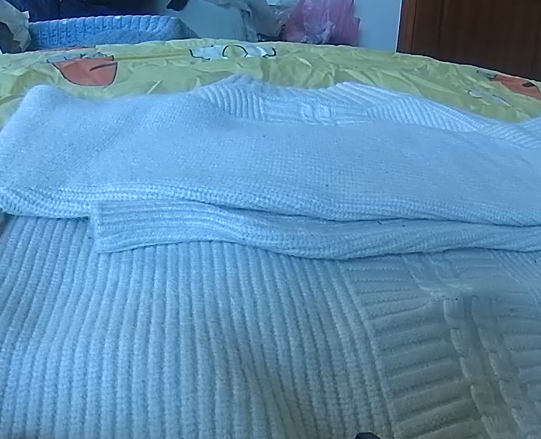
3D distance between the spot at column 445, row 156 and the spot at column 330, row 342: 18.6 centimetres
the spot at column 303, row 8 z distance from camera: 192.9 centimetres
the spot at column 330, row 342 range from camera: 18.0 centimetres
greater camera distance (the spot at column 223, row 20, the spot at column 205, row 225): the spot at column 223, row 20
the spot at column 343, row 416 depth estimate: 15.1 centimetres
range to the spot at column 295, row 128: 32.9 centimetres
the spot at column 445, row 156 observed depth: 32.0 centimetres
